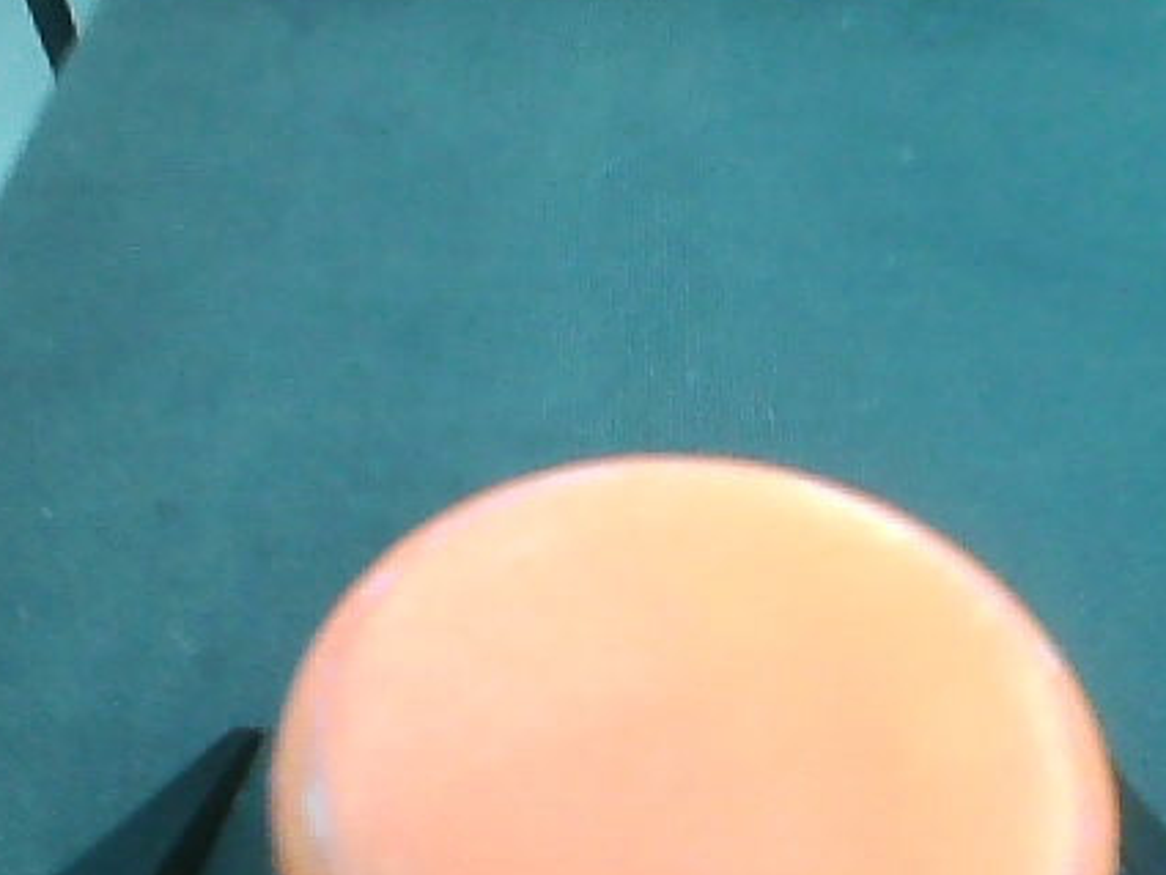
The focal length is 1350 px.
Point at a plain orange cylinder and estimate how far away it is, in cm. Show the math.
Position in the image: (692, 772)
Opposite edges: (270, 799), (1117, 799)
Apparent size = 1117 - 270 = 847 px
Real size ≈ 5.2 cm
Distance = focal length · real size / apparent size = 1350 · 5.2 / 847 = 8.3 cm
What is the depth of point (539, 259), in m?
0.596
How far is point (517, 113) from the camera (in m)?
0.667
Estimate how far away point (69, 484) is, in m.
0.515
